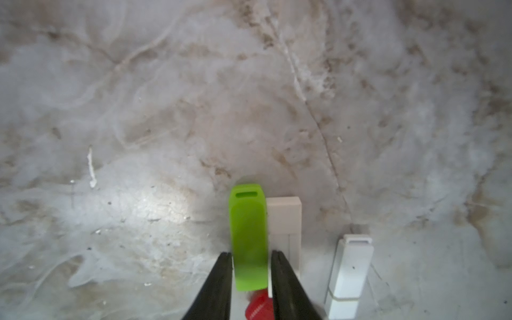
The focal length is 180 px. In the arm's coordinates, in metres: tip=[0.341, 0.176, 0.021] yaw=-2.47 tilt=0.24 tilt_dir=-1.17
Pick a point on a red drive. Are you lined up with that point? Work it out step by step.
Red drive: pixel (257, 306)
Going straight down, the gripper lands at: (253, 261)
Offset right in the picture ≈ 0.003 m
Offset up in the picture ≈ -0.032 m
Picture right, in the arm's axes = (cos(yaw), sin(yaw)) = (cos(-2.47), sin(-2.47)) = (-0.783, -0.622)
Picture up, in the arm's axes = (-sin(yaw), cos(yaw)) = (0.622, -0.783)
Move = offset right * picture right + offset up * picture up = 0.003 * (-0.783, -0.622) + (-0.032) * (0.622, -0.783) = (-0.022, 0.023) m
Target = tip + move = (0.341, 0.176) + (-0.022, 0.023) = (0.319, 0.199) m
Length of the move = sqrt((-0.022)^2 + 0.023^2) = 0.032 m
Lined up (within 0.02 m)? 0.032 >= 0.02, so no
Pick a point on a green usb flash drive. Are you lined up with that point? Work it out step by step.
Green usb flash drive: pixel (248, 235)
Going straight down, the gripper lands at: (253, 261)
Offset right in the picture ≈ -0.003 m
Offset up in the picture ≈ 0.017 m
Picture right, in the arm's axes = (cos(yaw), sin(yaw)) = (cos(-2.47), sin(-2.47)) = (-0.783, -0.622)
Picture up, in the arm's axes = (-sin(yaw), cos(yaw)) = (0.622, -0.783)
Move = offset right * picture right + offset up * picture up = -0.003 * (-0.783, -0.622) + 0.017 * (0.622, -0.783) = (0.013, -0.011) m
Target = tip + move = (0.341, 0.176) + (0.013, -0.011) = (0.354, 0.165) m
Length of the move = sqrt(0.013^2 + (-0.011)^2) = 0.017 m
Lined up (within 0.02 m)? 0.017 < 0.02, so yes
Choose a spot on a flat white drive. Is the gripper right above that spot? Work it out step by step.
Flat white drive: pixel (285, 213)
Going straight down, the gripper lands at: (253, 261)
Offset right in the picture ≈ 0.016 m
Offset up in the picture ≈ 0.025 m
Picture right, in the arm's axes = (cos(yaw), sin(yaw)) = (cos(-2.47), sin(-2.47)) = (-0.783, -0.622)
Picture up, in the arm's axes = (-sin(yaw), cos(yaw)) = (0.622, -0.783)
Move = offset right * picture right + offset up * picture up = 0.016 * (-0.783, -0.622) + 0.025 * (0.622, -0.783) = (0.003, -0.030) m
Target = tip + move = (0.341, 0.176) + (0.003, -0.030) = (0.344, 0.146) m
Length of the move = sqrt(0.003^2 + (-0.030)^2) = 0.030 m
Lined up (within 0.02 m)? 0.030 >= 0.02, so no
